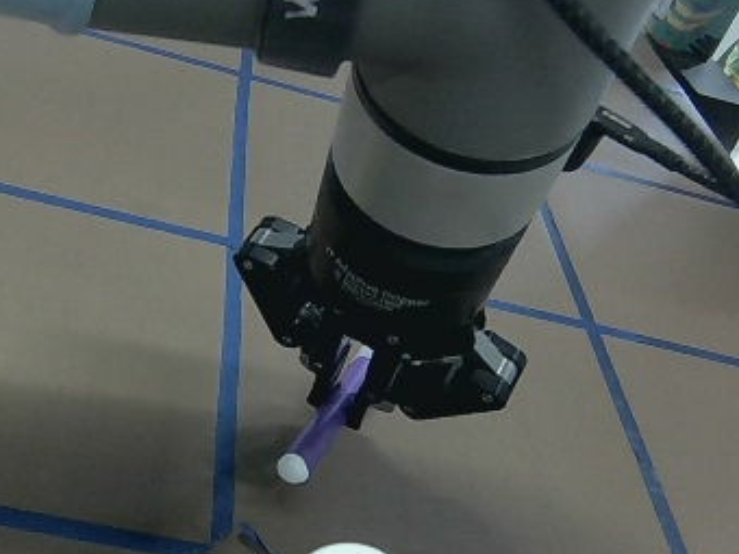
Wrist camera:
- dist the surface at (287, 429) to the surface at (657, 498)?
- about 20.8 cm
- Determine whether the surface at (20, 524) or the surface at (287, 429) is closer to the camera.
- the surface at (20, 524)
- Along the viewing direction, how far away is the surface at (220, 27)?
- about 25.9 cm
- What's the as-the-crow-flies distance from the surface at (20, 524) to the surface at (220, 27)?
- about 24.3 cm
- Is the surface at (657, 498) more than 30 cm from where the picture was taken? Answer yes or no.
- yes
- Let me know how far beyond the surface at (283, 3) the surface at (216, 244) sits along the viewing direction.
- about 36.1 cm
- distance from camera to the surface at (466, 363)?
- about 42.5 cm
